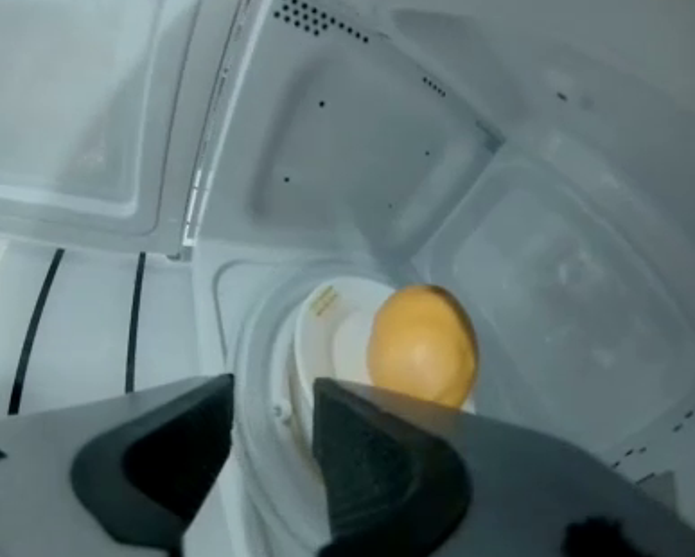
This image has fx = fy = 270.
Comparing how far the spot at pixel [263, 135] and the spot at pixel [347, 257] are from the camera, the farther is the spot at pixel [347, 257].
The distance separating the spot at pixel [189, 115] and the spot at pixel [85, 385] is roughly 18.3 cm.
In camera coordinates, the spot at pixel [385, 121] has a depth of 18.0 cm.
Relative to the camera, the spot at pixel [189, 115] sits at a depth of 12.0 cm.
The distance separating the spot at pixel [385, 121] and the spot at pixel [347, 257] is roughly 13.7 cm.
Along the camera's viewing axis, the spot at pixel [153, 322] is 16.8 cm out.
